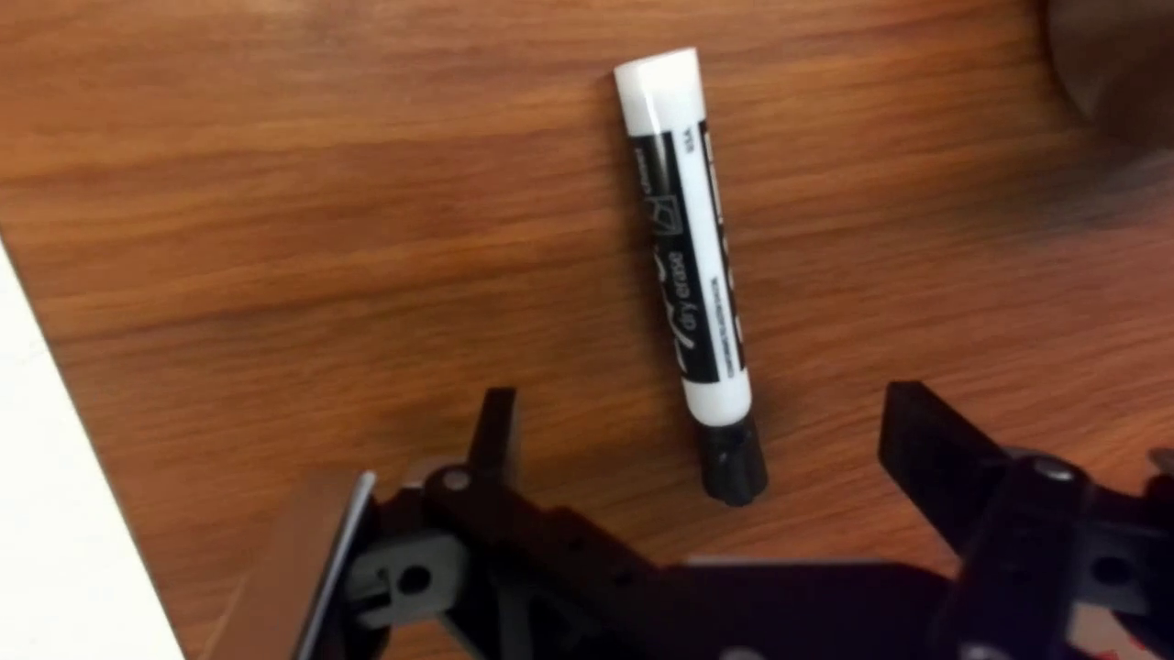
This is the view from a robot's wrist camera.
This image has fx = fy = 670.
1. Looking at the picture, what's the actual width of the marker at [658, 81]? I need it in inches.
0.6 in.
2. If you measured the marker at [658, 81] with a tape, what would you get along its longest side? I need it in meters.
0.111 m.
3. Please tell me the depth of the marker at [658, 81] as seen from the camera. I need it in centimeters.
13.5 cm.
